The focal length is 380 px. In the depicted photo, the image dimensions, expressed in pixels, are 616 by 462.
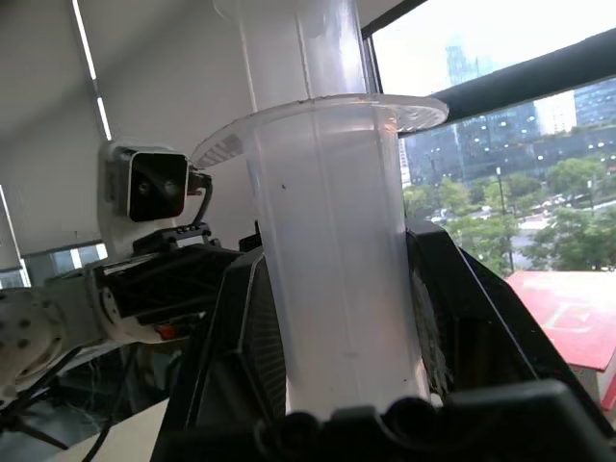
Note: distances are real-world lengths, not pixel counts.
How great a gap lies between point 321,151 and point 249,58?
0.029 m

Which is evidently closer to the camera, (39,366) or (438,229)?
(438,229)

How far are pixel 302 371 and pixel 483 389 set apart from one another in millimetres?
40

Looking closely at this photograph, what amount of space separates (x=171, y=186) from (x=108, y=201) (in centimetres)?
3.5

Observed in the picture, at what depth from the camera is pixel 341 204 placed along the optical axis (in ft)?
0.258

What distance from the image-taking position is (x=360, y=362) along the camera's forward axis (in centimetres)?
8.4

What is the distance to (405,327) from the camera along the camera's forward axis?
0.086 meters

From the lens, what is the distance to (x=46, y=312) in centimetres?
23.1

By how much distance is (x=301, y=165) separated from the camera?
7.8cm

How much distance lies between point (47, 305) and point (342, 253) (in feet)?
0.749

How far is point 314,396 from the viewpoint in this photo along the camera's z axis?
89mm

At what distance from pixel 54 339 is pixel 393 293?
243mm

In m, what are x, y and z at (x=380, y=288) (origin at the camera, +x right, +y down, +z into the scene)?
(0.017, 0.012, 0.083)

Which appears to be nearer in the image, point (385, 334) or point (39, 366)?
point (385, 334)

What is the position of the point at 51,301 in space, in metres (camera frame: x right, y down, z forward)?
(-0.156, 0.043, 0.233)

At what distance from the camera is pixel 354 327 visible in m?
0.083

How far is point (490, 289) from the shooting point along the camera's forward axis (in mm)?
67

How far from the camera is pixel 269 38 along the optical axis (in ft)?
0.266

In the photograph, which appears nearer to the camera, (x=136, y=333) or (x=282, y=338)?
(x=282, y=338)

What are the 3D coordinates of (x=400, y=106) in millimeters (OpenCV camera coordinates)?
(21, -27, 79)

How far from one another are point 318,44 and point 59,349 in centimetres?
26.1
